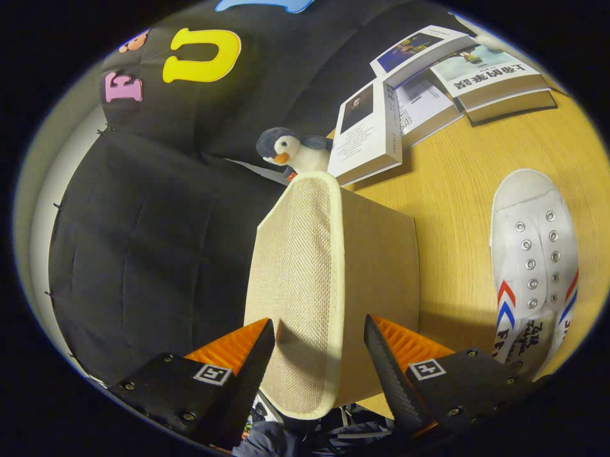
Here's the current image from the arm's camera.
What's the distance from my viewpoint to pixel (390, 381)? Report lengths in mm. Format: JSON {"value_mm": 64}
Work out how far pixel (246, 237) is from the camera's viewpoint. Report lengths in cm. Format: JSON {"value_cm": 103}
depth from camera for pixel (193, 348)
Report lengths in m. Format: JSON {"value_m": 0.75}
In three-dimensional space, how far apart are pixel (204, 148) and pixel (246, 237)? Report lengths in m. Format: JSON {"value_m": 0.63}
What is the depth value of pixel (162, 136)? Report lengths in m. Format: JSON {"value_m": 0.88}
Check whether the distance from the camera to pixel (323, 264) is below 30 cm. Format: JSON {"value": true}
